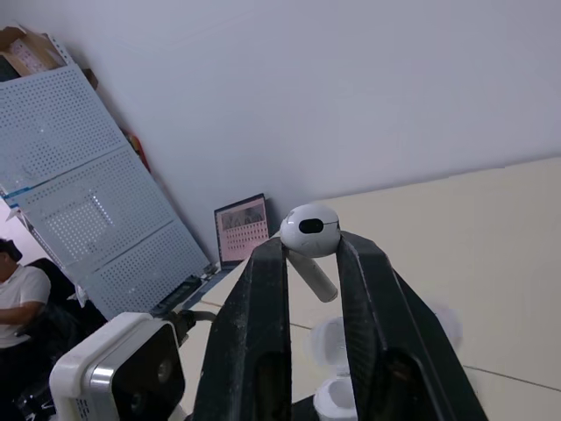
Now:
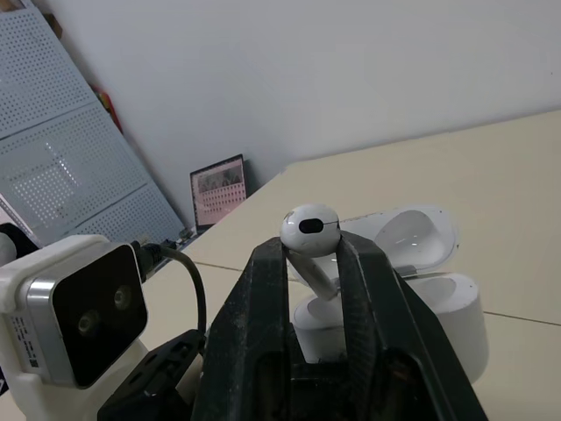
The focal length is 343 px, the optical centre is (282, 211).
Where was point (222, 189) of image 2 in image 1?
[245, 227]
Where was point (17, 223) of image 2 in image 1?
[52, 258]
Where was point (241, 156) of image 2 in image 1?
[263, 195]
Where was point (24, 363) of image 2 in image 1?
out of view
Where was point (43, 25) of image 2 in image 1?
[81, 79]
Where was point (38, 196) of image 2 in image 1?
[72, 236]
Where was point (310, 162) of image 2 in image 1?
[330, 201]
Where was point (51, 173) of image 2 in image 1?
[84, 213]
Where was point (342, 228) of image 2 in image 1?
on the gripper
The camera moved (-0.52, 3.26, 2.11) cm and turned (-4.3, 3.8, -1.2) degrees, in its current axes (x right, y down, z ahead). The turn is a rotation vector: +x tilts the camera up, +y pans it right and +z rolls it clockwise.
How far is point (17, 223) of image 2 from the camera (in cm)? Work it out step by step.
Same point in image 1: (52, 258)
Lens distortion: small
Corrected for the turn = (52, 258) rotated by (4.3, -3.8, 1.2) degrees = (19, 228)
Parallax in y = 228 - 223 = 5 px, too small to triangulate
Depth by eye ~ 116.8 cm
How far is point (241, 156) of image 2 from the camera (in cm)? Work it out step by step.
Same point in image 1: (263, 195)
Lens distortion: small
Corrected for the turn = (263, 195) rotated by (4.3, -3.8, 1.2) degrees = (240, 168)
Parallax in y = 168 - 156 = 12 px
Pixels from centre = 168 - 211 = -43 px
Depth = (focal length * move down - pixels from centre * move ahead) / parallax = (343 * 3.26 - (-43) * 2.11) / 12 = (1118.18 - (-90.73)) / 12 = 1208.91 / 12 = 100.7 cm
